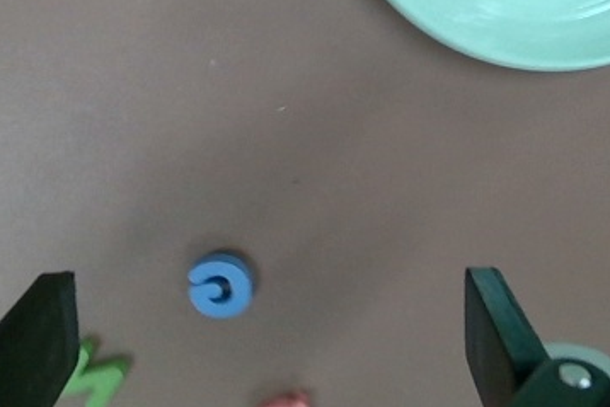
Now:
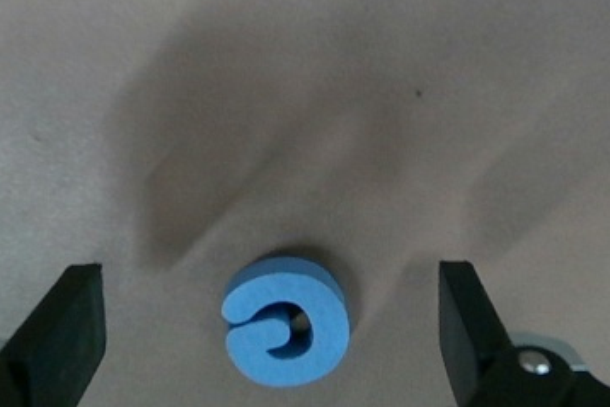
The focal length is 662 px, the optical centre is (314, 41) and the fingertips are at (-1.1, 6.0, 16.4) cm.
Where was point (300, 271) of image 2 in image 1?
[226, 261]
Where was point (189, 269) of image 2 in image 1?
[164, 254]
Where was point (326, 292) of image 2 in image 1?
[238, 272]
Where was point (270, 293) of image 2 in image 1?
[212, 271]
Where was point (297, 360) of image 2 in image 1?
[224, 304]
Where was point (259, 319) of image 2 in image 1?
[206, 283]
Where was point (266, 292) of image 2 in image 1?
[210, 270]
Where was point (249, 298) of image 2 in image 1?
[202, 273]
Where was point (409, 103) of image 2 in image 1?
[289, 185]
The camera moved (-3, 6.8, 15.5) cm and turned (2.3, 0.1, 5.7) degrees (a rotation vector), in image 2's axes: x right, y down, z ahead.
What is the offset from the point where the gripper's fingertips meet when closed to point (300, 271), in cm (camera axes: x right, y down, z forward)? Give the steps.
Match in image 1: (226, 261)
Lens distortion: too large to triangulate
Estimated depth: about 15.9 cm
Right of the camera = (x - centre x) * depth / focal length = (300 - 314) * 15.9 / 662 = -0.3 cm
Down from the camera = (y - centre y) * depth / focal length = (271 - 41) * 15.9 / 662 = 5.5 cm
From the fingertips = (right, down, depth) - fingertips = (-0.3, 5.5, 15.9) - (-1.1, 6.0, 16.4) = (0.8, -0.5, -0.5) cm
Between the fingers? yes
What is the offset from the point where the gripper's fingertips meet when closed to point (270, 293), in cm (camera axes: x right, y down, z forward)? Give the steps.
Match in image 1: (212, 271)
Lens distortion: small, but the shift is too small to rely on once the turn is undone
Estimated depth: about 15.8 cm
Right of the camera = (x - centre x) * depth / focal length = (270 - 314) * 15.8 / 662 = -1.1 cm
Down from the camera = (y - centre y) * depth / focal length = (293 - 41) * 15.8 / 662 = 6.0 cm
From the fingertips = (right, down, depth) - fingertips = (-1.1, 6.0, 15.8) - (-1.1, 6.0, 16.4) = (0.0, 0.0, -0.6) cm
Between the fingers? yes
